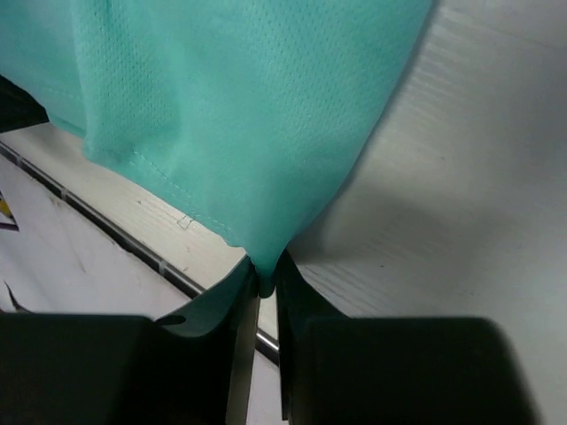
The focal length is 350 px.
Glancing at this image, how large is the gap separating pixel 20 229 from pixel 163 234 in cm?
24.2

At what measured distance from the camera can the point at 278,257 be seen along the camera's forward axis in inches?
5.24

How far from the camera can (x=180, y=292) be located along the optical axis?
211 mm

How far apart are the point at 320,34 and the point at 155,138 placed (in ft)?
0.271

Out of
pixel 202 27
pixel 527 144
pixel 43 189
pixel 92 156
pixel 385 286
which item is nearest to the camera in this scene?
pixel 527 144

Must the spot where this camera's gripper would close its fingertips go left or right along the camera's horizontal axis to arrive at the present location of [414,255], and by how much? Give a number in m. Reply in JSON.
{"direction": "right", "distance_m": 0.048}

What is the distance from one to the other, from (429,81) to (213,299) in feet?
0.247

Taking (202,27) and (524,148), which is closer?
(524,148)

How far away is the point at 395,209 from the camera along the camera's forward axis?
105mm

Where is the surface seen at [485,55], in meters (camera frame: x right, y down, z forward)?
(0.044, -0.035, 0.074)

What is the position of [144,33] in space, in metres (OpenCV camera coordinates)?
(-0.046, -0.062, 0.114)

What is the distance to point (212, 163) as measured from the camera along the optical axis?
13.1 cm

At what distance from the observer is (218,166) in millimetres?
130

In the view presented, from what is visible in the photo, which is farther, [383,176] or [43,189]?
[43,189]

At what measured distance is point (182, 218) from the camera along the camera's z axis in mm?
173

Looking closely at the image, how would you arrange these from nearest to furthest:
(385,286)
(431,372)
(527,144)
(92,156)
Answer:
(431,372)
(527,144)
(385,286)
(92,156)

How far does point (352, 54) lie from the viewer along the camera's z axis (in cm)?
8.7

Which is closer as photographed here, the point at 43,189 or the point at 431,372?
the point at 431,372

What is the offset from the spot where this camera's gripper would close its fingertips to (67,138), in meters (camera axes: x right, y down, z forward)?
(-0.116, -0.061, 0.045)

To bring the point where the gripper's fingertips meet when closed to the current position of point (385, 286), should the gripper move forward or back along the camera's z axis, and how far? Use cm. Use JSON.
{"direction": "back", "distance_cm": 2.6}

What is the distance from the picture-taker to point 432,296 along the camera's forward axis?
11.4 centimetres

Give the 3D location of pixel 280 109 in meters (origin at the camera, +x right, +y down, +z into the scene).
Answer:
(-0.001, -0.032, 0.104)

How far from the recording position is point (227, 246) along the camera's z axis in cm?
16.5

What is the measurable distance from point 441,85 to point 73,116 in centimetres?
16.8

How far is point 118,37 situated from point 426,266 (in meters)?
0.127

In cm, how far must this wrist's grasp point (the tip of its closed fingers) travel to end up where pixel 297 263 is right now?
1.4

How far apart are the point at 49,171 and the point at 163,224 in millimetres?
112
